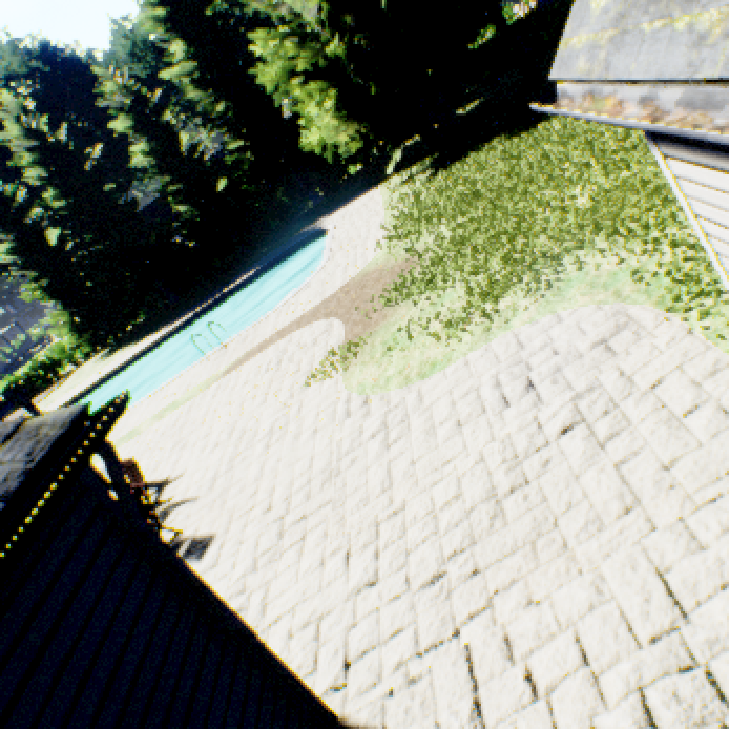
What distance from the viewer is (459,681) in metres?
5.76

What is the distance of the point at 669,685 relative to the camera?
4589 millimetres

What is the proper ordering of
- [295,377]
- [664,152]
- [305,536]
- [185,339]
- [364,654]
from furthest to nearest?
[185,339], [295,377], [305,536], [364,654], [664,152]

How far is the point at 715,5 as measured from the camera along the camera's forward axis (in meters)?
2.59

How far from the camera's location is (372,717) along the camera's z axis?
20.0 ft

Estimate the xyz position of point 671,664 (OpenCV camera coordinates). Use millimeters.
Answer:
(2088, 2002, 4684)

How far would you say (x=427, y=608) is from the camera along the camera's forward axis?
666 cm

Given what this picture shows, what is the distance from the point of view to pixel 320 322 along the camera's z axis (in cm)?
1720

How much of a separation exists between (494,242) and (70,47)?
6118 centimetres

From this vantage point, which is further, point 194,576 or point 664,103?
point 194,576

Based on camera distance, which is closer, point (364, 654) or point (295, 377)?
point (364, 654)

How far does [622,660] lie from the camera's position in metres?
4.94

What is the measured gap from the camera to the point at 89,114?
54.9 m

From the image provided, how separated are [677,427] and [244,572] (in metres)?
5.93

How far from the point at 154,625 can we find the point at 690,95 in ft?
16.0

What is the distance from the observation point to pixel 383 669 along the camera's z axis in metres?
6.43

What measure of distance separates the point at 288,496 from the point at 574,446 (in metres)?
4.84

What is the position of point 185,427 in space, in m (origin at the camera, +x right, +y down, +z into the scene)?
(-4.29, 1.42, 17.04)

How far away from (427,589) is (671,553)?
2449 millimetres

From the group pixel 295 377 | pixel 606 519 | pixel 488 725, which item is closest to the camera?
pixel 488 725

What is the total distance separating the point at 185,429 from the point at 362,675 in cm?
1127

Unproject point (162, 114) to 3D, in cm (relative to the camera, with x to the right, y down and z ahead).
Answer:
(-1118, -1406, 3696)

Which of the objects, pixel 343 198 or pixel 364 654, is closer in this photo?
pixel 364 654
